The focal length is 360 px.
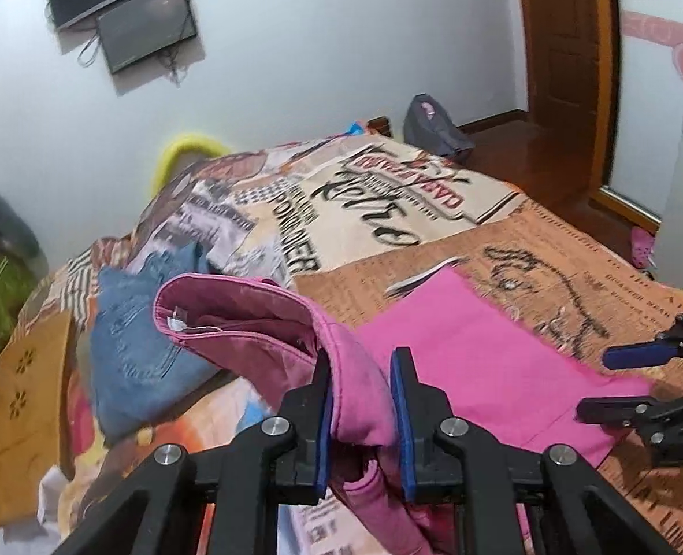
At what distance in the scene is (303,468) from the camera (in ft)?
0.22

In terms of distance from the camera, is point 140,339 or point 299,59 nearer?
point 140,339

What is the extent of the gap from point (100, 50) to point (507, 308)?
163.2 cm

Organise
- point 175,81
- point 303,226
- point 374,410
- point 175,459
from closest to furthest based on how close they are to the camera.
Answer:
point 175,459, point 374,410, point 303,226, point 175,81

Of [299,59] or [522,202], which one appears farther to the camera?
[299,59]

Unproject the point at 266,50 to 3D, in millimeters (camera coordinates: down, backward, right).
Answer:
(-980, -1291, -344)

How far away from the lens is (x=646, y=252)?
36.45 inches

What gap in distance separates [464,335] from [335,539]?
0.20 m

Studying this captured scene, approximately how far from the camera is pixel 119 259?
0.88 m

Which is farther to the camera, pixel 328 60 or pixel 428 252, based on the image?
pixel 328 60

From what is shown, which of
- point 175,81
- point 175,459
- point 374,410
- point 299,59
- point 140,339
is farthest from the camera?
point 299,59

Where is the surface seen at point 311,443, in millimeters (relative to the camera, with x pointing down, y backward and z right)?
(38, -74, -7)

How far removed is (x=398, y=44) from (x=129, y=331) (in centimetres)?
175.8

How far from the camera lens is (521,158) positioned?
165.9 cm

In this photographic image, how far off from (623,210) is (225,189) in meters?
1.42

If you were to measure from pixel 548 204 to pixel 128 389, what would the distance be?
1556mm

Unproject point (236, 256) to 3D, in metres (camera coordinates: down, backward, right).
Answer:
(-0.037, -0.612, -0.186)

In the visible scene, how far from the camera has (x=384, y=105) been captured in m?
1.68

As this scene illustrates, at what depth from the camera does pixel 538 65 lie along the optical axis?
1.66 metres

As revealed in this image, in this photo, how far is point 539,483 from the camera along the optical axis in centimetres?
5.9

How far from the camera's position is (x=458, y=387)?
0.25 metres

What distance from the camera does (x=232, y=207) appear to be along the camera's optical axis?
67.6 cm
